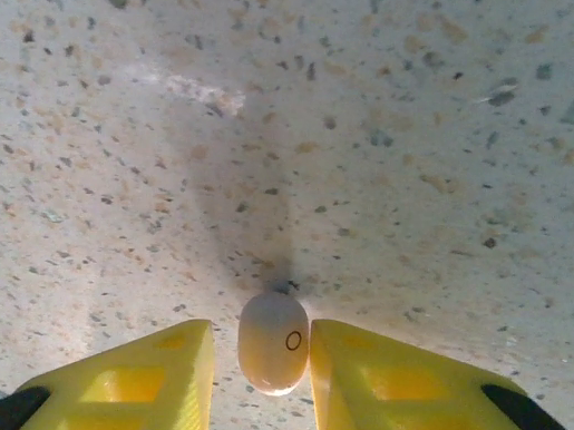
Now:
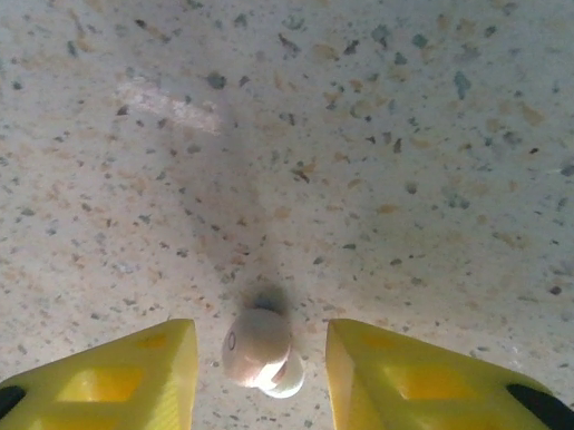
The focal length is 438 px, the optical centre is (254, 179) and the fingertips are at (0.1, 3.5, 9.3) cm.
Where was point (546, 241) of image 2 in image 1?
[477, 184]
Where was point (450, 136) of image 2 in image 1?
[366, 59]
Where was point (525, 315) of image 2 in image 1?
[460, 272]
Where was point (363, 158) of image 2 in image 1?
[276, 88]
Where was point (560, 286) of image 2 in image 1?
[494, 238]
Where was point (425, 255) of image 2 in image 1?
[350, 202]
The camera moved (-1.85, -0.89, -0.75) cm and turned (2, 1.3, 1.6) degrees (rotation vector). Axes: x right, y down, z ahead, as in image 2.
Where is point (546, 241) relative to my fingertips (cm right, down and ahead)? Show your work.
In image 1: (477, 184)
Lens distortion: small
With the camera's turn undone = (477, 184) rotated by (-2, -1.3, -1.6) degrees = (465, 193)
Disparity in x = 465 - 546 = -81 px
Pixels from centre = 465 - 254 = 211 px
Depth = (focal length * move right - pixels from centre * move ahead) / disparity = (438 * (-1.85) - 211 * (-0.75)) / (-81) = (-810.3 - (-158.25)) / (-81) = -652.05 / (-81) = 8.0 cm
Right of the camera = (x - centre x) * depth / focal length = (546 - 254) * 8.0 / 438 = 5.3 cm
Down from the camera = (y - centre y) * depth / focal length = (241 - 179) * 8.0 / 438 = 1.1 cm
Offset = (right, down, depth) - fingertips = (5.3, 1.1, 8.0) - (0.1, 3.5, 9.3) = (5.2, -2.4, -1.3) cm
Would closing now pinch that exact spot? no
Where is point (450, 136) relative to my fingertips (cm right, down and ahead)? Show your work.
In image 1: (366, 59)
Lens distortion: small
With the camera's turn undone = (366, 59) rotated by (-2, -1.3, -1.6) degrees = (351, 73)
Disparity in x = 351 - 450 = -99 px
Pixels from centre = 351 - 254 = 97 px
Depth = (focal length * move right - pixels from centre * move ahead) / disparity = (438 * (-1.85) - 97 * (-0.75)) / (-99) = (-810.3 - (-72.75)) / (-99) = -737.55 / (-99) = 7.4 cm
Right of the camera = (x - centre x) * depth / focal length = (450 - 254) * 7.4 / 438 = 3.3 cm
Down from the camera = (y - centre y) * depth / focal length = (136 - 179) * 7.4 / 438 = -0.7 cm
Offset = (right, down, depth) - fingertips = (3.3, -0.7, 7.4) - (0.1, 3.5, 9.3) = (3.2, -4.2, -1.9) cm
Would closing now pinch that exact spot? no
